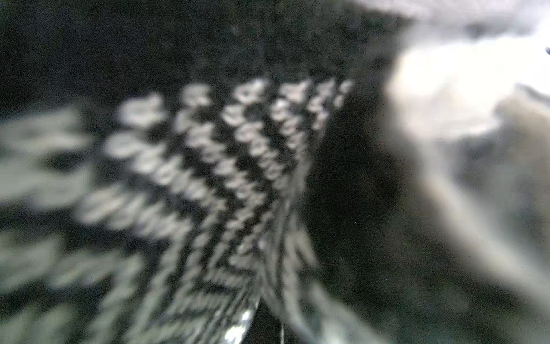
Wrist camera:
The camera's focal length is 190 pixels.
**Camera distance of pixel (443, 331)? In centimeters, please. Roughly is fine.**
5 centimeters.

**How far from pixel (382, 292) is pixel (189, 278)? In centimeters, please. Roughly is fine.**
7 centimeters.

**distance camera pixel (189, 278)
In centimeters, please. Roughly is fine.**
8 centimeters.

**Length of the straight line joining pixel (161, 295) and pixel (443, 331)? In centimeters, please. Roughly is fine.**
9 centimeters.

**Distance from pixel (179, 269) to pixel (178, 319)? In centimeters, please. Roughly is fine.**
3 centimeters.

